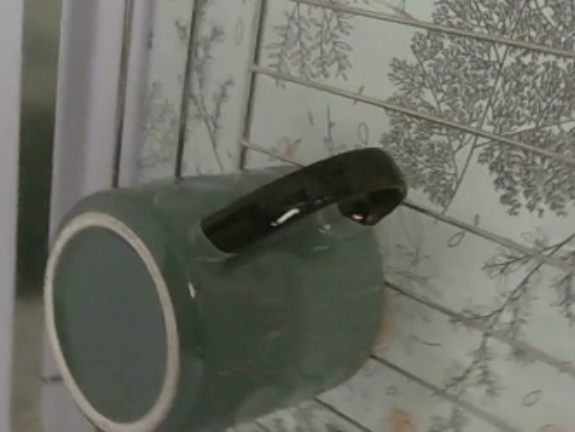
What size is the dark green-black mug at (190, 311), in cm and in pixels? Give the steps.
Physical size ≈ 11.7 cm
Opposite edges: (49, 334), (384, 280)
Apparent size = √((384 - 49)² + (334 - 280)²) = 339 px
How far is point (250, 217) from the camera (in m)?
0.215
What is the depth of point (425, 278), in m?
0.290
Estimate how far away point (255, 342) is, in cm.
22.4
